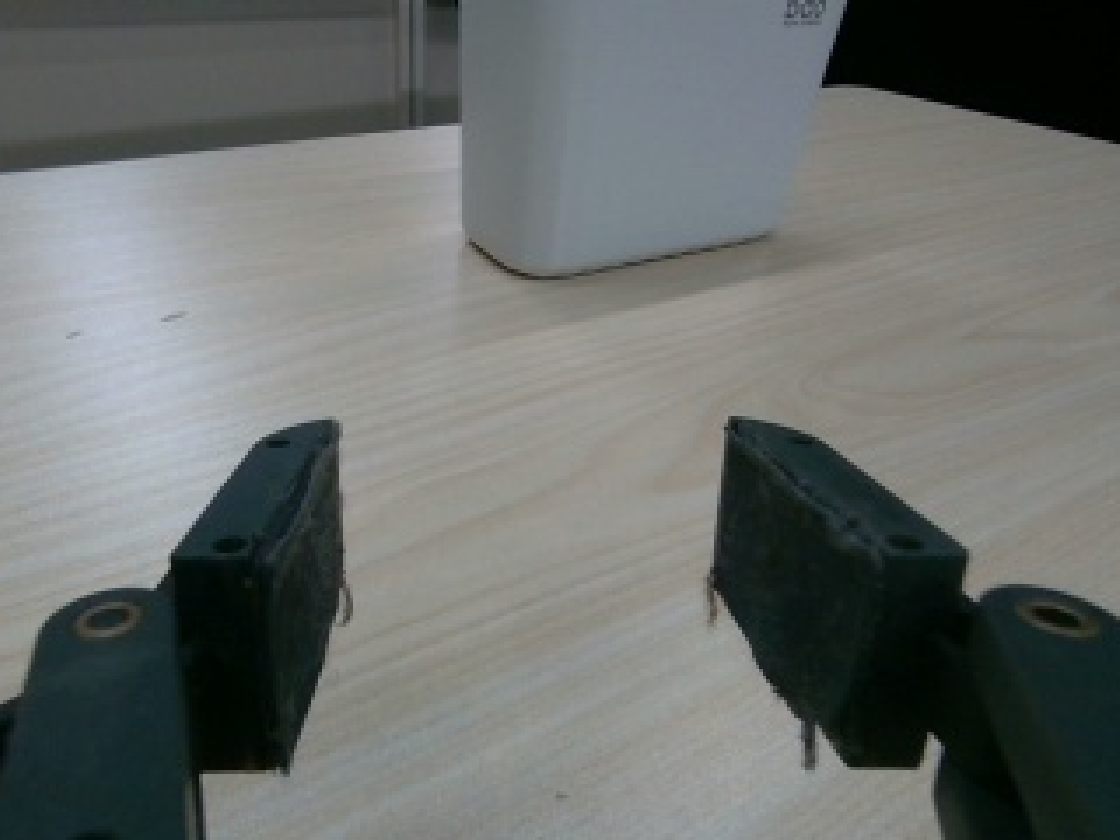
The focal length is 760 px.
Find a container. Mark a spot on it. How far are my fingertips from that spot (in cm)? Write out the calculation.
Where the fingertips would meet: at (537, 471), depth ≈ 11.4 cm
Container: at (642, 120), depth ≈ 27.4 cm
Forward = object depth - fingertip depth = 27.4 - 11.4 = 16.0 cm
Right of the fingertips ≈ 5.2 cm
Down from the fingertips ≈ -11.6 cm
Distance = sqrt(forward^2 + right^2 + down^2) = sqrt(16.0^2 + 5.2^2 + (-11.6)^2) = 20.4 cm
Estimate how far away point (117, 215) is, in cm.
34.7
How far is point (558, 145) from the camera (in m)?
0.270
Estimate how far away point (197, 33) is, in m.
1.338
